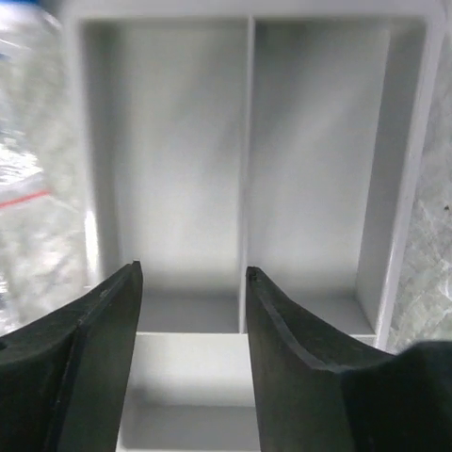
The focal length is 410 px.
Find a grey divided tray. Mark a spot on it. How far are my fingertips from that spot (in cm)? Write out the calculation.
Where the fingertips would meet: at (191, 275), depth ~ 14.9 cm
Grey divided tray: at (228, 202), depth ~ 21.3 cm
Ahead = object depth - fingertip depth = 21.3 - 14.9 = 6.4 cm
Right of the fingertips ~ 1.7 cm
Down from the fingertips ~ -3.0 cm
Distance = sqrt(ahead**2 + right**2 + down**2) = sqrt(6.4**2 + 1.7**2 + (-3.0)**2) = 7.3 cm
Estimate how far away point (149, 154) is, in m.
0.205
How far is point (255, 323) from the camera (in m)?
0.111
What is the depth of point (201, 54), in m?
0.188
